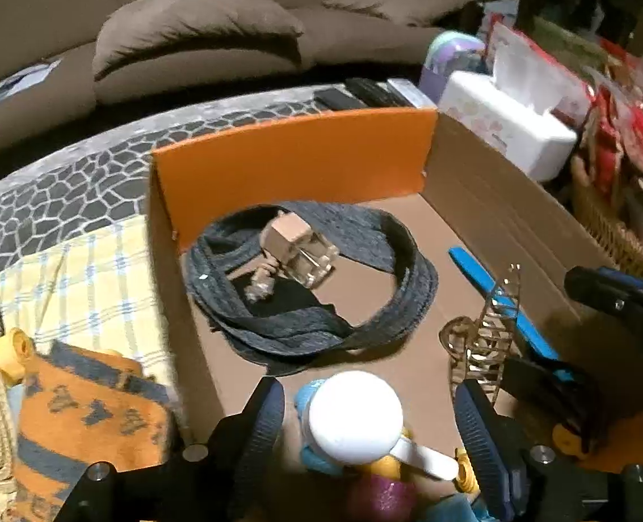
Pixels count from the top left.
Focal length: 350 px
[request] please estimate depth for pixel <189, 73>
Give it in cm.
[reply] 73.8 cm
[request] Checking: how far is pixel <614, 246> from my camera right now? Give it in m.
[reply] 0.256 m
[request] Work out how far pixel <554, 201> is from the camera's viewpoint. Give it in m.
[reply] 0.202 m
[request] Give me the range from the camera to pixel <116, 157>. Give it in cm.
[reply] 35.8 cm
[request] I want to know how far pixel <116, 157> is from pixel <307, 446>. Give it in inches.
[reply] 15.0 in
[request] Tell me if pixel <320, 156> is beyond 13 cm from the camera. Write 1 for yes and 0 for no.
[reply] 1
